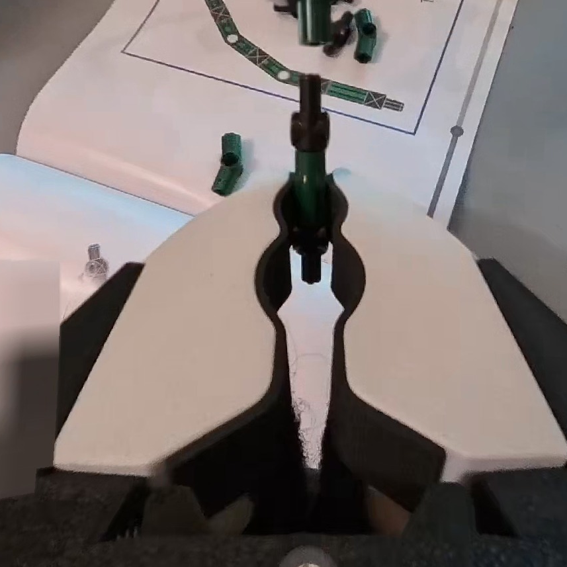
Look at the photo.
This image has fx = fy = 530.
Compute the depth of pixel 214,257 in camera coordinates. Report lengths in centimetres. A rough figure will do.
10 centimetres.
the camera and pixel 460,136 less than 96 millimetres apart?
No.
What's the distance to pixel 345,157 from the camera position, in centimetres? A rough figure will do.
20 centimetres.
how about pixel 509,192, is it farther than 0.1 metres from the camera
Yes.
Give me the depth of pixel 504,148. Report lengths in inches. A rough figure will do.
8 inches.
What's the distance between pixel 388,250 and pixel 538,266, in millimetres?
110 millimetres.
